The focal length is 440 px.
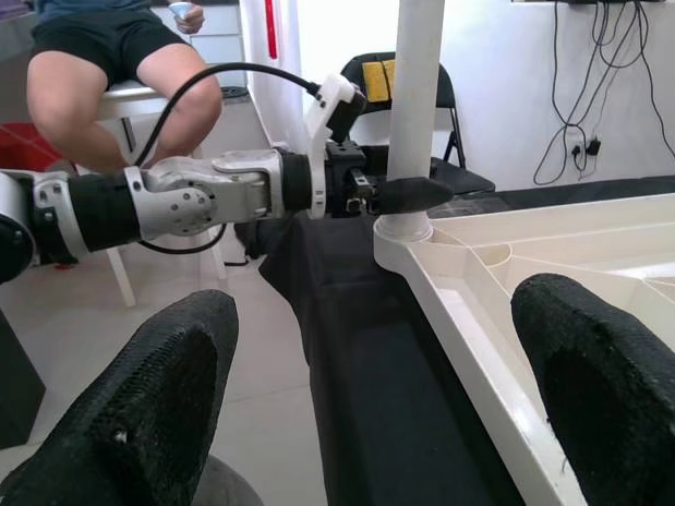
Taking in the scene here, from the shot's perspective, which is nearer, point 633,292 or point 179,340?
point 179,340

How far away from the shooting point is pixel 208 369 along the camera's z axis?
8.3cm

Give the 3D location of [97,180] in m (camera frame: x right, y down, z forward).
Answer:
(-0.169, -0.051, 0.311)

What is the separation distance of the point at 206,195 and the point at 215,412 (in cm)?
26.2

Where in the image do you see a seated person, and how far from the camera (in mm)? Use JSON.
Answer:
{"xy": [113, 46], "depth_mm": 977}

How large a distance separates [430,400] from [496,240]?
0.19 metres

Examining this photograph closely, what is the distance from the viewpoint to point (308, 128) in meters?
0.34

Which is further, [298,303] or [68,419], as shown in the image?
[298,303]

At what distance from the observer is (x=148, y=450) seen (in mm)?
63

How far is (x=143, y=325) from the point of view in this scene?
0.08m

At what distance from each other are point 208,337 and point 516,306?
0.07 m

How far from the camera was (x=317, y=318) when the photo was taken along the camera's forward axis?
0.40m

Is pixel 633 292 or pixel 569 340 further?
pixel 633 292

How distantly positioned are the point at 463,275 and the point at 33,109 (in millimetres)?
942

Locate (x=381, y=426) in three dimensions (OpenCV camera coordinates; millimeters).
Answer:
(29, 116, 296)

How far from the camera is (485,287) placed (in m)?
0.36

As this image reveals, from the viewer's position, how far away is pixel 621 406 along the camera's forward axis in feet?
0.21

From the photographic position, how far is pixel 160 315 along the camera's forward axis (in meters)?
0.08
